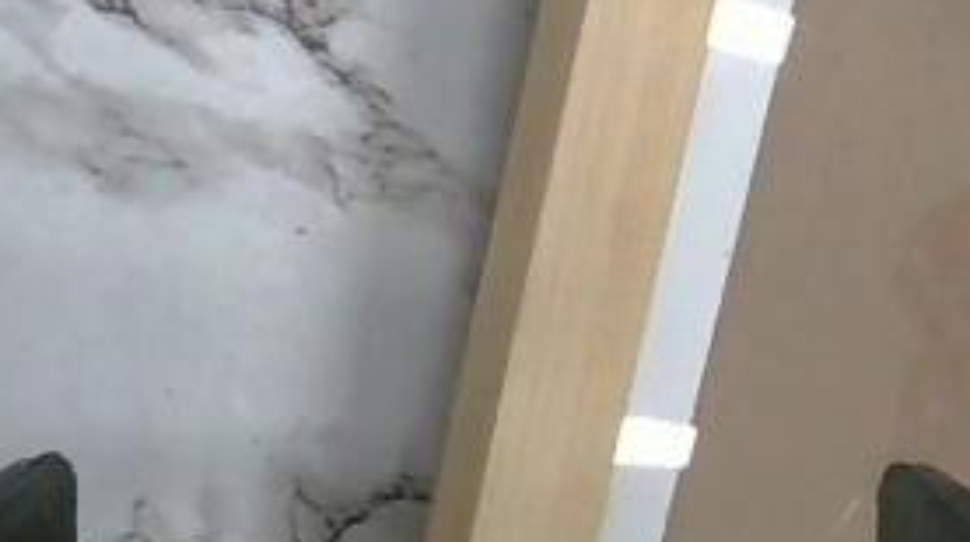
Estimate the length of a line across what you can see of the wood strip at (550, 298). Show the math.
True size ≈ 2.5 cm
Opposite edges: (482, 284), (647, 320)
Apparent size = √((647 − 482)² + (320 − 284)²) = 169 px
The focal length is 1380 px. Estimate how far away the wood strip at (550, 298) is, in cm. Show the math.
Depth = focal length × true size / apparent size = 1380 × 2.5 / 169 = 20.4 cm
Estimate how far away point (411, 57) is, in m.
0.221
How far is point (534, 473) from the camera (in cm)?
20.0
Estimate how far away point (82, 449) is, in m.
0.200
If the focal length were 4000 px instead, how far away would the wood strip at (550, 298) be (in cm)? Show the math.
Depth = focal length × true size / apparent size = 4000 × 2.5 / 169 = 59.2 cm
